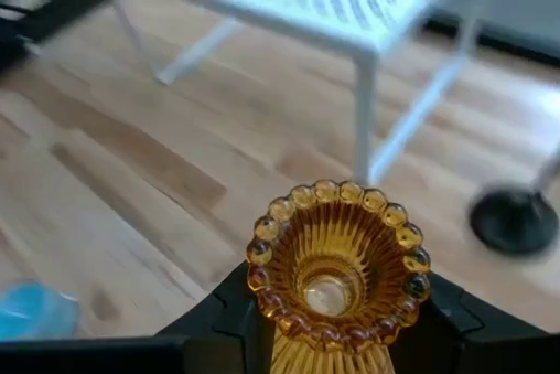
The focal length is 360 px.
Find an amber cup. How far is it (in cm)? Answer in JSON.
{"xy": [337, 257], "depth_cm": 9.3}
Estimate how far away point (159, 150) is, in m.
0.405
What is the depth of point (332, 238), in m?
0.091
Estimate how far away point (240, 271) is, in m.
0.085
